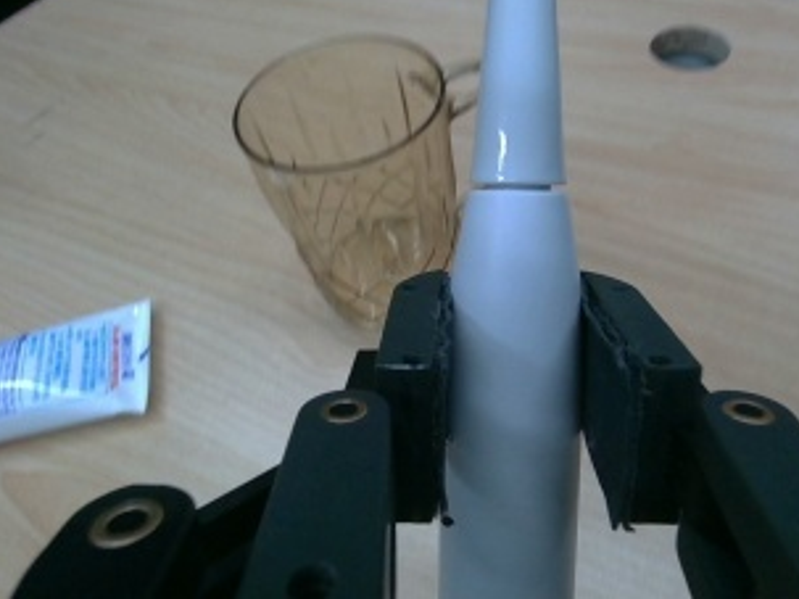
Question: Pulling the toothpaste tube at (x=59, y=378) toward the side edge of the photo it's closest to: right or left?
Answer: left

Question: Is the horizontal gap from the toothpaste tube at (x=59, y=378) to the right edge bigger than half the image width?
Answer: yes

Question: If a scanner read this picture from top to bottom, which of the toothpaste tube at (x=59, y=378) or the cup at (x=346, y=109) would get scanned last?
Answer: the toothpaste tube

